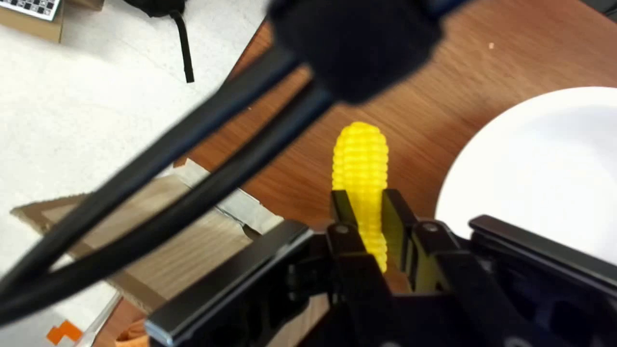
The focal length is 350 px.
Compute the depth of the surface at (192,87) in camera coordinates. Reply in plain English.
1119 millimeters, roughly.
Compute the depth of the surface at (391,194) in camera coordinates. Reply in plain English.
166 millimeters, roughly.
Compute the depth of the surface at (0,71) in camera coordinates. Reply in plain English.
1132 millimeters, roughly.
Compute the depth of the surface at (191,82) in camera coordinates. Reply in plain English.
1116 millimeters, roughly.
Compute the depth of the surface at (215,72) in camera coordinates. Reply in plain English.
1112 millimeters, roughly.
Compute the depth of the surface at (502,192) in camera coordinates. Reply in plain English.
312 millimeters, roughly.
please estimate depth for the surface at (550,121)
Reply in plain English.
Roughly 297 millimeters.
